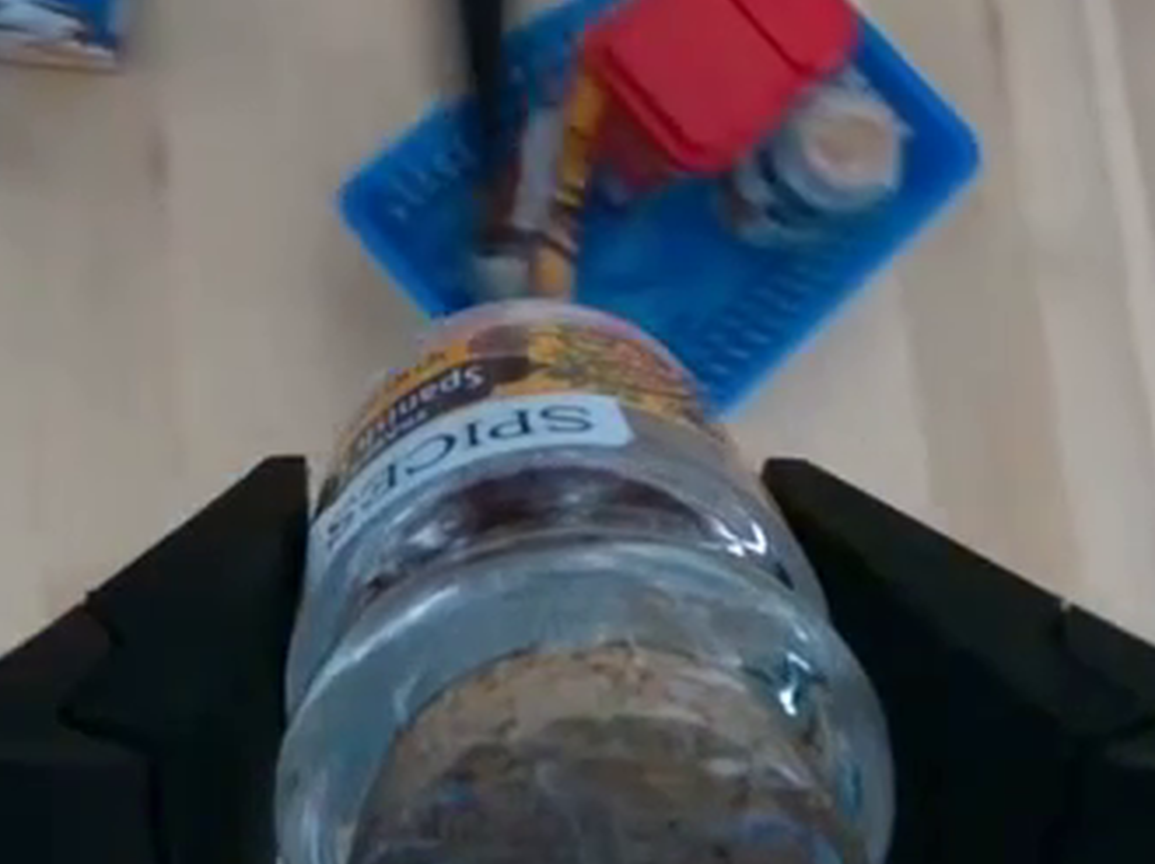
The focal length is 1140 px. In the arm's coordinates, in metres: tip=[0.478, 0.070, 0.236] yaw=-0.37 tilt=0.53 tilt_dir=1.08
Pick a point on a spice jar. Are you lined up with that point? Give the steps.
Spice jar: at (568, 627)
Where the gripper would land: (548, 515)
Offset right in the image ≈ -0.006 m
Offset up in the image ≈ -0.008 m
Image right, in the arm's axes = (cos(yaw), sin(yaw)) = (cos(-0.37), sin(-0.37)) = (0.932, -0.362)
Image up, in the arm's axes = (-sin(yaw), cos(yaw)) = (0.362, 0.932)
Move = offset right × image right + offset up × image up = -0.006 × (0.932, -0.362) + (-0.008) × (0.362, 0.932) = (-0.008, -0.005) m
Goal = tip + move = (0.478, 0.070) + (-0.008, -0.005) = (0.470, 0.065) m
Distance to move = √((-0.008)² + (-0.005)²) = 0.009 m
Lined up (within 0.02 m)? 0.009 < 0.02, so yes
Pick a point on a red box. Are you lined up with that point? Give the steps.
Red box: at (719, 50)
Where the gripper would land: (548, 515)
Offset right in the image ≈ 0.072 m
Offset up in the image ≈ 0.118 m
Image right, in the arm's axes = (cos(yaw), sin(yaw)) = (cos(-0.37), sin(-0.37)) = (0.932, -0.362)
Image up, in the arm's axes = (-sin(yaw), cos(yaw)) = (0.362, 0.932)
Move = offset right × image right + offset up × image up = 0.072 × (0.932, -0.362) + 0.118 × (0.362, 0.932) = (0.110, 0.084) m
Goal = tip + move = (0.478, 0.070) + (0.110, 0.084) = (0.588, 0.154) m
Distance to move = √(0.110² + 0.084²) = 0.138 m
Lined up (within 0.02 m)? 0.138 ≥ 0.02, so no
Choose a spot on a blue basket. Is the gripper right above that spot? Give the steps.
Blue basket: at (869, 229)
Where the gripper would land: (548, 515)
Offset right in the image ≈ 0.127 m
Offset up in the image ≈ 0.081 m
Image right, in the arm's axes = (cos(yaw), sin(yaw)) = (cos(-0.37), sin(-0.37)) = (0.932, -0.362)
Image up, in the arm's axes = (-sin(yaw), cos(yaw)) = (0.362, 0.932)
Move = offset right × image right + offset up × image up = 0.127 × (0.932, -0.362) + 0.081 × (0.362, 0.932) = (0.148, 0.030) m
Goal = tip + move = (0.478, 0.070) + (0.148, 0.030) = (0.626, 0.100) m
Distance to move = √(0.148² + 0.030²) = 0.151 m
Lined up (within 0.02 m)? 0.151 ≥ 0.02, so no
